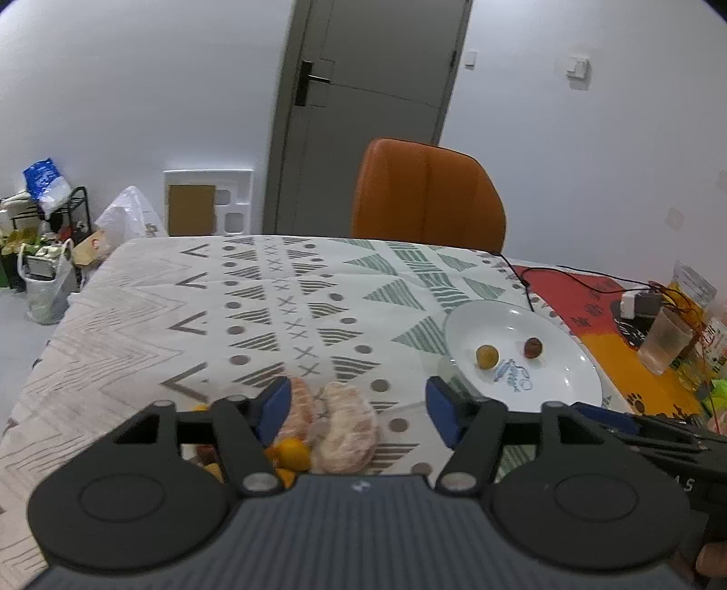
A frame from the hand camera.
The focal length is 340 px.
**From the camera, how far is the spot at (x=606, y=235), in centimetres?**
81.6 cm

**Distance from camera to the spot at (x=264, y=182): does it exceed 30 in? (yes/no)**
yes

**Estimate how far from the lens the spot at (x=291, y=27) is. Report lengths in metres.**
1.141 m

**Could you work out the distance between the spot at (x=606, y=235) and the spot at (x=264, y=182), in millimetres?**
1488 mm

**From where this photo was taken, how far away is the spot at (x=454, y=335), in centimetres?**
35.4 cm

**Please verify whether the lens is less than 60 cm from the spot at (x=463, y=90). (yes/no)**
no

